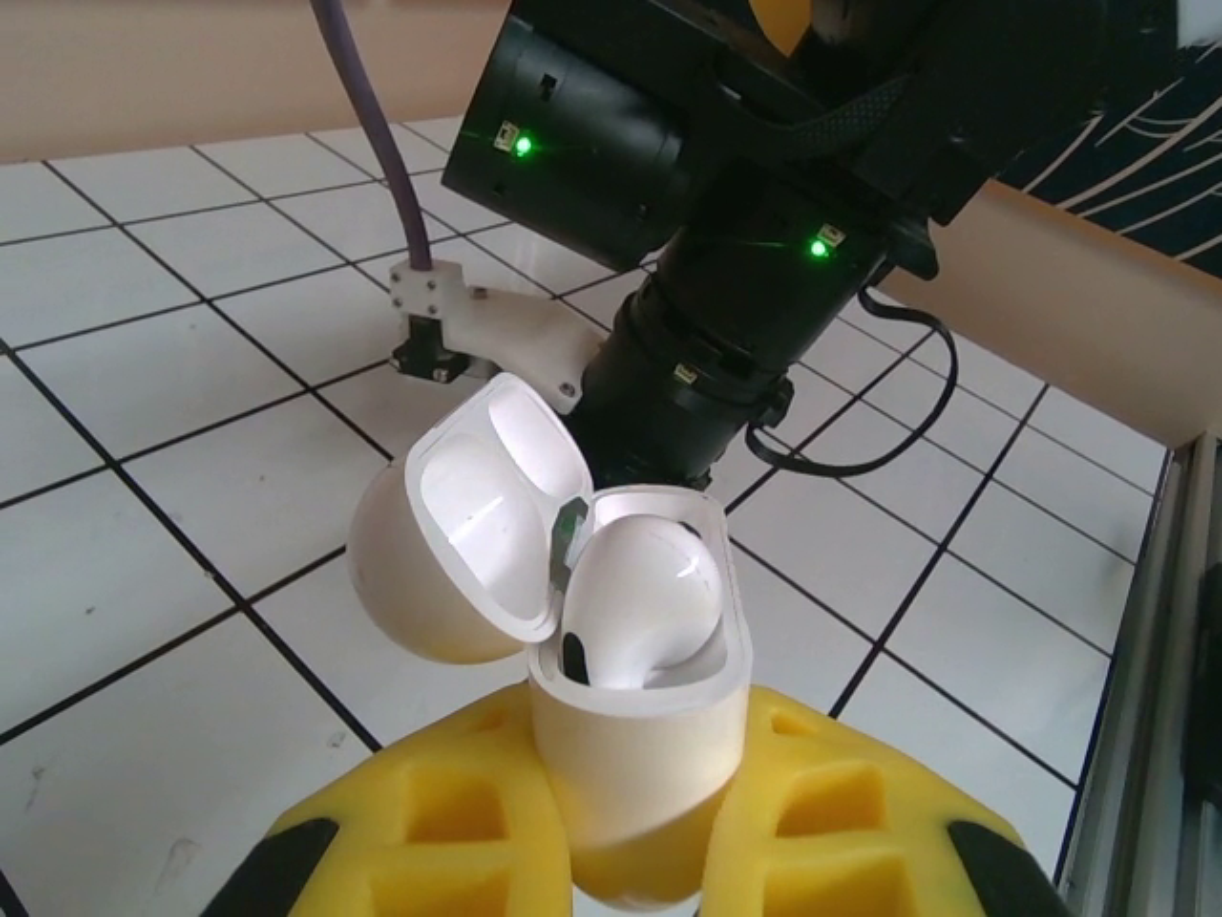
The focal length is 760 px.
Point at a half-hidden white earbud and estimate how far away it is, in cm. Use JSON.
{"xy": [642, 600], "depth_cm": 6.8}
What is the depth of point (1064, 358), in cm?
67.2
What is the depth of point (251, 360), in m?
0.405
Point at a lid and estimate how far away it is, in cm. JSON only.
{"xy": [499, 482], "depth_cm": 8.0}
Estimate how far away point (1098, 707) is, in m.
0.364
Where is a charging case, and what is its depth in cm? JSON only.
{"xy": [472, 530], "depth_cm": 7.0}
